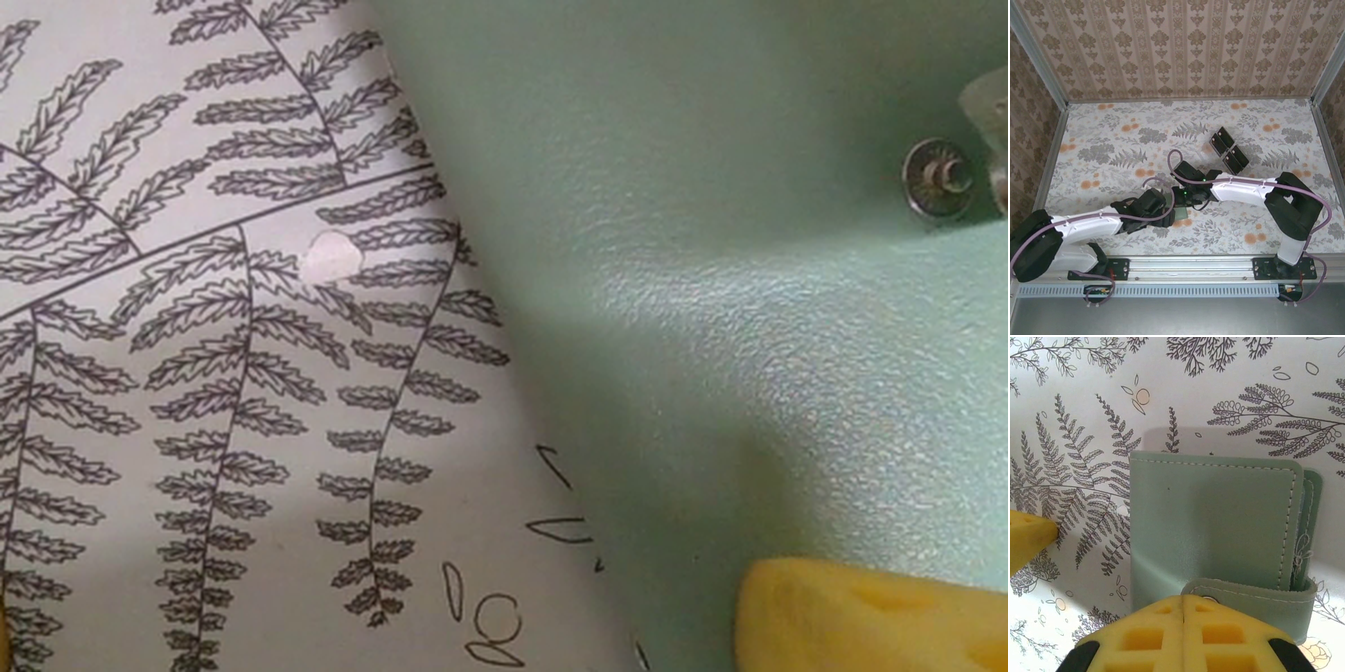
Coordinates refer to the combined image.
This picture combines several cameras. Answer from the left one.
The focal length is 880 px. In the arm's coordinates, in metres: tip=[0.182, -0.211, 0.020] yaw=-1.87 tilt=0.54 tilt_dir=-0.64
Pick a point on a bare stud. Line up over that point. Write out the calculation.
Bare stud: pixel (946, 176)
Where the gripper would land: (383, 572)
Error right in the image ≈ 0.060 m
Error up in the image ≈ 0.044 m
Image right, in the arm's axes = (cos(yaw), sin(yaw)) = (cos(-1.87), sin(-1.87)) = (-0.295, -0.956)
Image up, in the arm's axes = (-sin(yaw), cos(yaw)) = (0.956, -0.295)
Move = error right * image right + error up * image up = 0.060 * (-0.295, -0.956) + 0.044 * (0.956, -0.295) = (0.024, -0.070) m
Goal = tip + move = (0.182, -0.211) + (0.024, -0.070) = (0.206, -0.281) m
Length of the move = sqrt(0.024^2 + (-0.070)^2) = 0.074 m
Lined up to begin with (within 0.02 m)? 0.074 >= 0.02, so no
